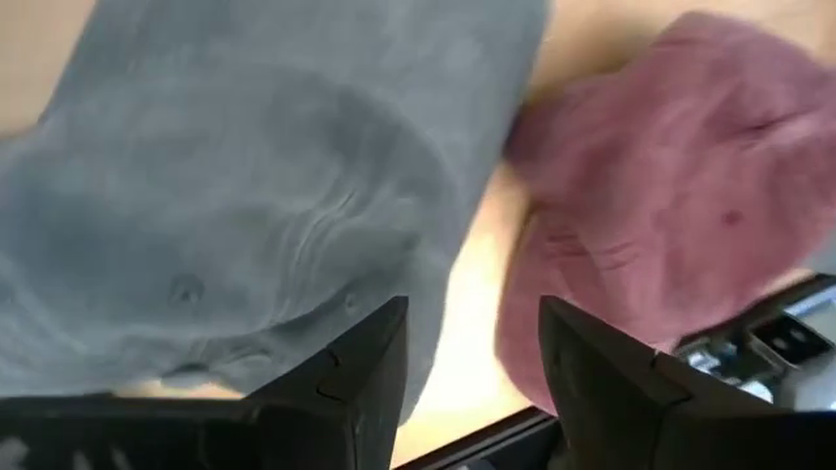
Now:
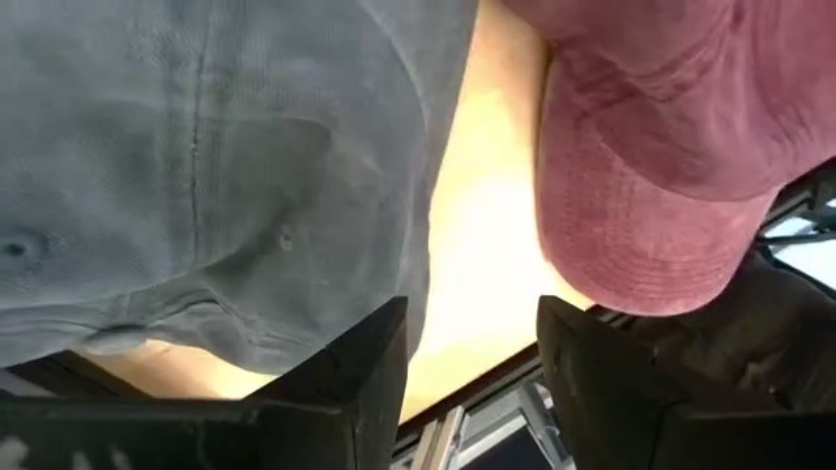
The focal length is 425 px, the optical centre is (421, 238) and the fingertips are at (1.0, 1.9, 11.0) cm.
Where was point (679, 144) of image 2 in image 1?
[610, 299]
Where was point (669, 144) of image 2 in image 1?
[603, 297]
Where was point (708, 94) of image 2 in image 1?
[634, 270]
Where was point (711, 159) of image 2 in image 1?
[629, 313]
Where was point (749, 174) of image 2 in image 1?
[653, 328]
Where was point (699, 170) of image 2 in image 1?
[621, 318]
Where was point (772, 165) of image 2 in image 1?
[672, 323]
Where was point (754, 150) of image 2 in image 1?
[659, 313]
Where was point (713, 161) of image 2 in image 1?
[630, 314]
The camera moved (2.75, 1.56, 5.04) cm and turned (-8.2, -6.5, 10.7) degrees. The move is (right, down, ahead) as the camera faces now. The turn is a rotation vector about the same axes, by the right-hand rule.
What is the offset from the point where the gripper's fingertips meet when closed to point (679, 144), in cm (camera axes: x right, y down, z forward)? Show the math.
Match in image 1: (610, 299)
Lens distortion: small
With the camera's turn undone = (610, 299) rotated by (8.2, 6.5, -10.7) degrees = (673, 197)
Shift in y = 197 - 144 = 53 px
Pixels from centre = 197 - 238 = -41 px
Depth = (focal length × move down - pixels from centre × move ahead) / shift = (425 × 1.56 - (-41) × 5.04) / 53 = (663 - (-206.64)) / 53 = 869.64 / 53 = 16.4 cm
Right of the camera ≈ 10.1 cm
Down from the camera ≈ -3.7 cm
From the fingertips = (right, down, depth) - fingertips = (10.1, -3.7, 16.4) - (1.0, 1.9, 11.0) = (9.1, -5.6, 5.4) cm
Would closing now pinch that exact spot? no
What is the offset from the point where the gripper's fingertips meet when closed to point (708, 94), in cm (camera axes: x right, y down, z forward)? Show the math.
Match in image 1: (634, 270)
Lens distortion: small
With the camera's turn undone = (634, 270) rotated by (8.2, 6.5, -10.7) degrees = (696, 162)
Shift in y = 162 - 94 = 68 px
Pixels from centre = 162 - 238 = -76 px
Depth = (focal length × move down - pixels from centre × move ahead) / shift = (425 × 1.56 - (-76) × 5.04) / 68 = (663 - (-383.04)) / 68 = 1046.04 / 68 = 15.4 cm
Right of the camera ≈ 10.6 cm
Down from the camera ≈ -5.3 cm
From the fingertips = (right, down, depth) - fingertips = (10.6, -5.3, 15.4) - (1.0, 1.9, 11.0) = (9.6, -7.2, 4.4) cm
Would closing now pinch that exact spot? no
